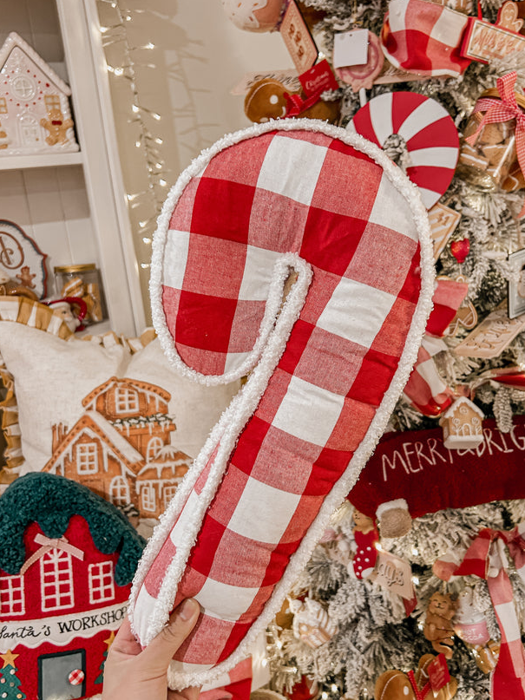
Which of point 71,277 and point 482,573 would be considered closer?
point 482,573

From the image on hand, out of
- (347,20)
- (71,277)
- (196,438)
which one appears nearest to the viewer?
(347,20)

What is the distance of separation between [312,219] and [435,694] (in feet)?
3.13

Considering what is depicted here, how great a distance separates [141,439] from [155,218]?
609mm

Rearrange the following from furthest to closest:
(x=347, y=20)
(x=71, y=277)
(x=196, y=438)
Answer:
(x=71, y=277) → (x=196, y=438) → (x=347, y=20)

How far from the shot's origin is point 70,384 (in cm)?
102

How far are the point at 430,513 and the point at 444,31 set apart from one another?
2.53 feet

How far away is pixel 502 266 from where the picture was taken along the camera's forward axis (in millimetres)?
882

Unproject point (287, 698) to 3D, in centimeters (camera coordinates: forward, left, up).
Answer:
(116, -5, -73)

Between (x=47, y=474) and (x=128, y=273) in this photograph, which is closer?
(x=47, y=474)

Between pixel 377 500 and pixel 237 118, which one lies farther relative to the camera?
pixel 237 118

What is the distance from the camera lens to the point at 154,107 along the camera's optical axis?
4.44ft

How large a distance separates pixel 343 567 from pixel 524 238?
2.29 ft

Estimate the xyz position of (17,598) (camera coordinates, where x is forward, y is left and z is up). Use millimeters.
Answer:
(893, 387, -394)

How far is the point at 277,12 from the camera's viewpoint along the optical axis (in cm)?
93

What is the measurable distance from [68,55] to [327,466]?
966mm

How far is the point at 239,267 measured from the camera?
1.83 ft

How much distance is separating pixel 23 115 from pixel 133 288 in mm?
395

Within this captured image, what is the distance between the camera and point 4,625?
0.89m

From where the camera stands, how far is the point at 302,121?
55 centimetres

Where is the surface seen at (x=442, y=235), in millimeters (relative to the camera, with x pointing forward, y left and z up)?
(842, -276, 176)

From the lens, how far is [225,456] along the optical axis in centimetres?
61

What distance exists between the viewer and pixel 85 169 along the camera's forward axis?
1.13m
